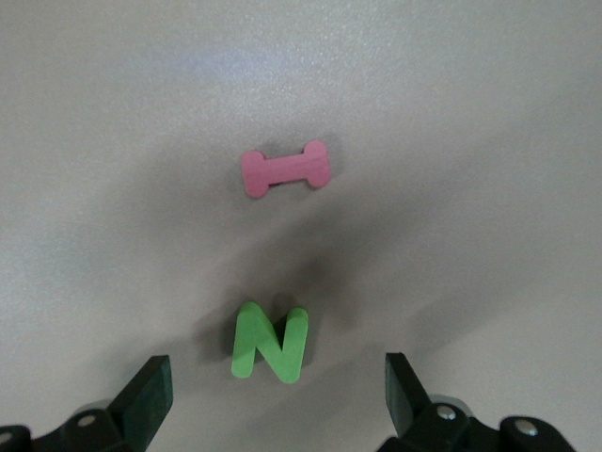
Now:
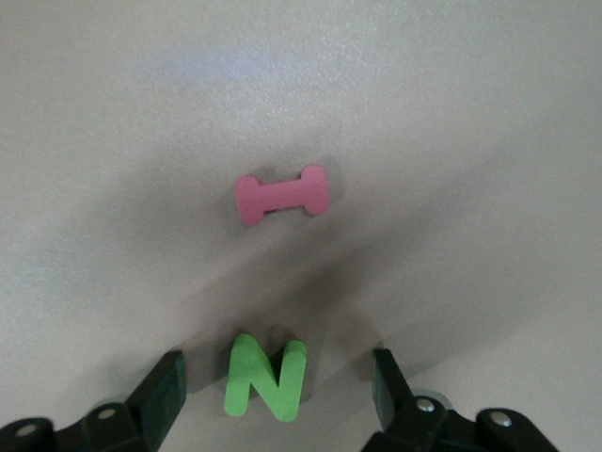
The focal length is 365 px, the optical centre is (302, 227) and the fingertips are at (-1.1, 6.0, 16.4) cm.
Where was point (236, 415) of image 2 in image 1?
[242, 377]
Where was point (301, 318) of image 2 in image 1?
[304, 287]
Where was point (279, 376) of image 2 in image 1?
[283, 341]
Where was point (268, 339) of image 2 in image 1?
[272, 306]
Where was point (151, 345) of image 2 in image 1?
[156, 326]
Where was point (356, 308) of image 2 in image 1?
[356, 278]
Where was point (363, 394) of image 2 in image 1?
[362, 360]
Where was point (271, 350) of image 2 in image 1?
[276, 316]
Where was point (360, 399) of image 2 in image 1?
[359, 365]
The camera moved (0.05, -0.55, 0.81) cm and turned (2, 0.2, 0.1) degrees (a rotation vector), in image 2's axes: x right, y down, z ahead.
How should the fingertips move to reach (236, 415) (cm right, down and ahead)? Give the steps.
Match in image 1: (242, 377)
Lens distortion: small
With the camera's turn undone = (242, 377) rotated by (-2, -0.2, -0.1) degrees = (240, 392)
Disparity in y = 392 − 415 = -23 px
Pixels from centre = 392 − 227 = 165 px
Depth = (focal length × move down − pixels from centre × move ahead) ÷ disparity = (365 × (-0.55) − 165 × 0.81) ÷ (-23) = (-200.75 − 133.65) ÷ (-23) = -334.4 ÷ (-23) = 14.5 cm
Right of the camera = (x − centre x) × depth ÷ focal length = (236 − 302) × 14.5 ÷ 365 = -2.6 cm
Down from the camera = (y − centre y) × depth ÷ focal length = (415 − 227) × 14.5 ÷ 365 = 7.5 cm
Offset = (right, down, depth) − fingertips = (-2.6, 7.5, 14.5) − (-1.1, 6.0, 16.4) = (-1.5, 1.5, -1.9) cm
Between the fingers? maybe
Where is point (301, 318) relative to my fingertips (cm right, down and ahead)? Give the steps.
Match in image 1: (304, 287)
Lens distortion: small
With the camera's turn undone = (304, 287) rotated by (-2, -0.2, -0.1) degrees = (303, 300)
Disparity in y = 300 − 318 = -18 px
Pixels from centre = 300 − 227 = 73 px
Depth = (focal length × move down − pixels from centre × move ahead) ÷ disparity = (365 × (-0.55) − 73 × 0.81) ÷ (-18) = (-200.75 − 59.13) ÷ (-18) = -259.88 ÷ (-18) = 14.4 cm
Right of the camera = (x − centre x) × depth ÷ focal length = (301 − 302) × 14.4 ÷ 365 = 0.0 cm
Down from the camera = (y − centre y) × depth ÷ focal length = (318 − 227) × 14.4 ÷ 365 = 3.6 cm
Offset = (right, down, depth) − fingertips = (0.0, 3.6, 14.4) − (-1.1, 6.0, 16.4) = (1.1, -2.4, -2.0) cm
Between the fingers? no
